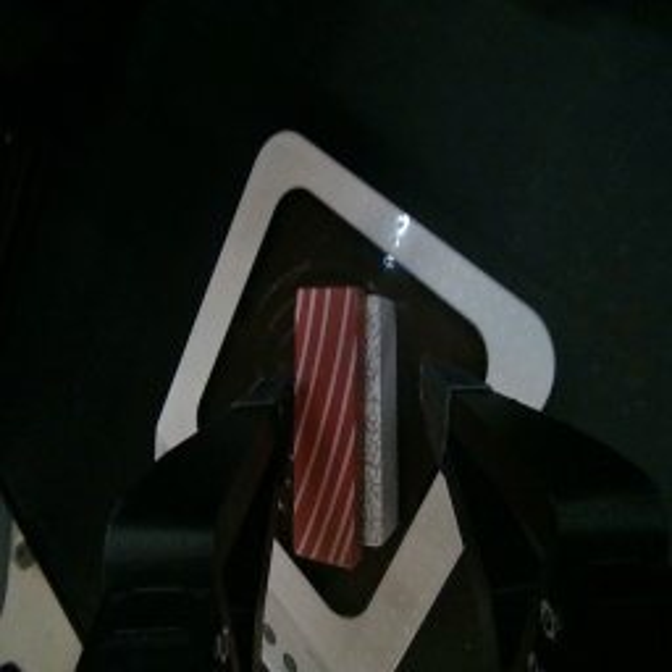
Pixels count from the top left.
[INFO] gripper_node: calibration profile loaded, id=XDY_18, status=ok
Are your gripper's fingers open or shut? Your gripper's fingers are open.
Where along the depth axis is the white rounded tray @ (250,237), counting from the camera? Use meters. approx. 0.239 m
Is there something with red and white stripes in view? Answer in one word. Yes
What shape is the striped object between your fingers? It is a long, narrow rectangular block.
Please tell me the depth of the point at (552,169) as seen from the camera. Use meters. approx. 0.192 m
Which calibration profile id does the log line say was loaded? The loaded calibration profile id is XDY_18.
